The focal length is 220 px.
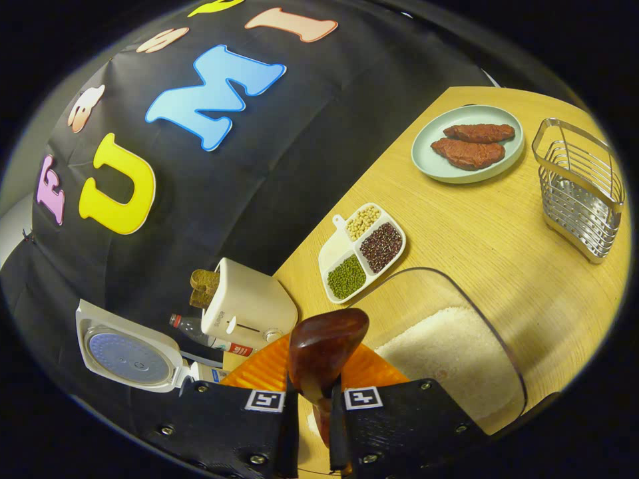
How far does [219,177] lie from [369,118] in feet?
1.450

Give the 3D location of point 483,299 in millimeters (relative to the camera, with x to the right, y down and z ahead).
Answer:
(155, 63, 151)

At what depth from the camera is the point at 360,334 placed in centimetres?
7.3

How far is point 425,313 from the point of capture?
0.194 meters

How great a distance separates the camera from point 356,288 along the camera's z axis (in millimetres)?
289

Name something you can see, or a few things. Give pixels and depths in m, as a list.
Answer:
- rice container [450, 352]: 0.144 m
- wooden spoon [327, 346]: 0.071 m

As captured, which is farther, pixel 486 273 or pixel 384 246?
pixel 384 246

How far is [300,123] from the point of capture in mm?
480

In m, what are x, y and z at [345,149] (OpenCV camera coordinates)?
(0.070, -0.271, 0.525)

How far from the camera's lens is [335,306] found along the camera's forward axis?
314 millimetres

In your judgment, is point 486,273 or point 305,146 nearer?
point 486,273

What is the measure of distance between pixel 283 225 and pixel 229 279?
326mm

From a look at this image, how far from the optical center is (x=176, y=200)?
51.2 cm

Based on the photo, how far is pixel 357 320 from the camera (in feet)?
0.245

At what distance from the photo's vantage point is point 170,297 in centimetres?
62.7

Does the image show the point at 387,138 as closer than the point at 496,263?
No

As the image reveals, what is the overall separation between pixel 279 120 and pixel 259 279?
1.444ft

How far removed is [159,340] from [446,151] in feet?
1.886
